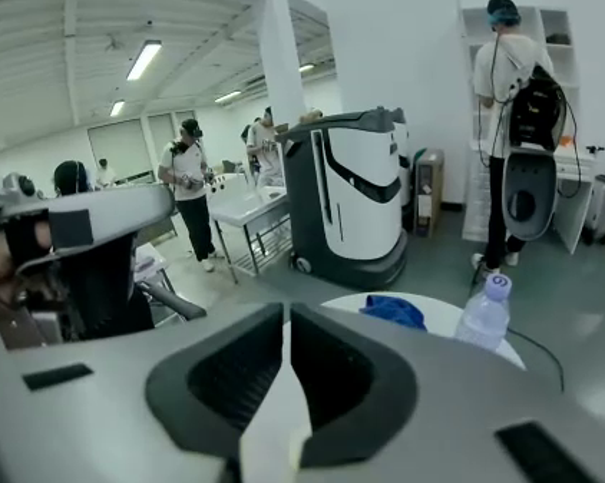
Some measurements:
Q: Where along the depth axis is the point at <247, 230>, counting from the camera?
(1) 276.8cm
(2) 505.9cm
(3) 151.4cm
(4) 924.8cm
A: (3)
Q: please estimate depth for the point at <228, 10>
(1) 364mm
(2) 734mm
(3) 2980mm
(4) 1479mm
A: (4)
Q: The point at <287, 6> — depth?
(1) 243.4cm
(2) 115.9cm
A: (2)
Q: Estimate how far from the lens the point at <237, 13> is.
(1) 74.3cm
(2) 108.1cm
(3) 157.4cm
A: (3)
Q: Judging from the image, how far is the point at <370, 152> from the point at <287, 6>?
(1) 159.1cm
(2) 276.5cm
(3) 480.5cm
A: (1)
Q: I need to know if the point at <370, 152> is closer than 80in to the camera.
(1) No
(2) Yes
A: (2)
